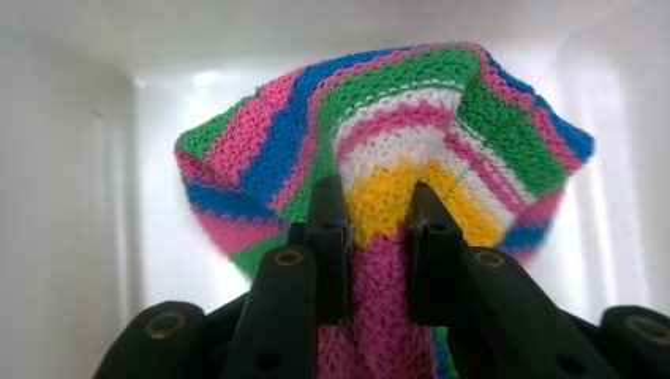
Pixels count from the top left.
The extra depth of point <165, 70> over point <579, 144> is 3.7 centimeters.
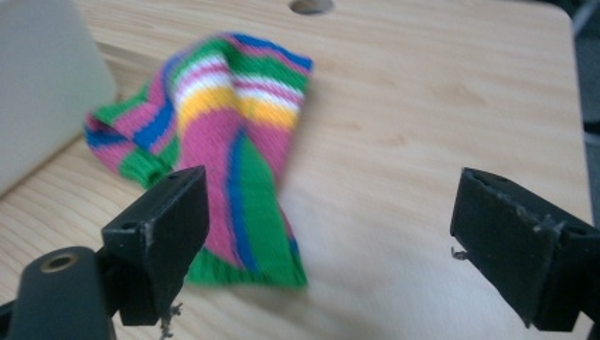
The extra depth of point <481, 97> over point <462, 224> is 14.6 centimeters.
